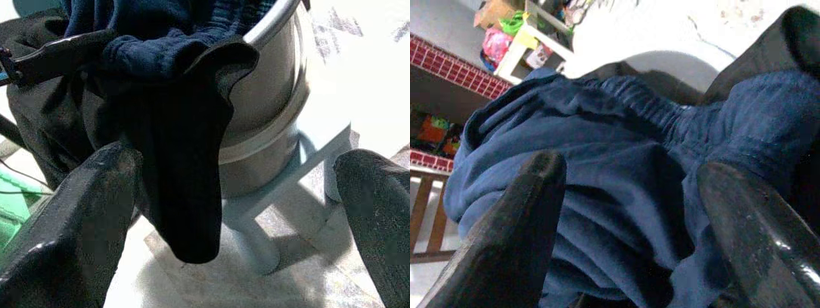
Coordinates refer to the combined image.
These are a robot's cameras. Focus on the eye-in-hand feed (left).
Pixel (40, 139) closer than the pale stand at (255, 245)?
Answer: yes
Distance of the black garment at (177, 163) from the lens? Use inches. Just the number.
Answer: 10.2
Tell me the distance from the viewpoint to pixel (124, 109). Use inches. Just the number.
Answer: 9.8
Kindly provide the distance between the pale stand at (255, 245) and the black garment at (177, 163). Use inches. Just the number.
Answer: 15.3
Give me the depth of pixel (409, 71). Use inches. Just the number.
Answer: 31.2
